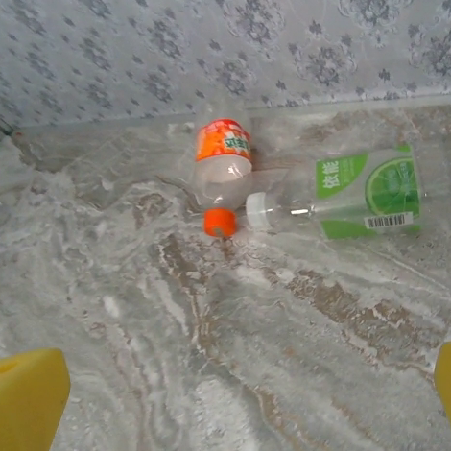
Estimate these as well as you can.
(1) Please estimate the real-world length of the bottle @ column 373, row 192, taking its longest visible dimension. I need it in centimeters. Tell me briefly.
Solution: Around 15.6 centimetres long.
(2) Measure the width of the bottle @ column 373, row 192 from the image. I need it in centimeters. Tell me briefly.
Solution: Just about 6.3 centimetres.
(3) between the bottle @ column 373, row 192 and the white cap @ column 256, row 201 which is further from camera
Answer in a sentence.
Solution: I think the white cap.
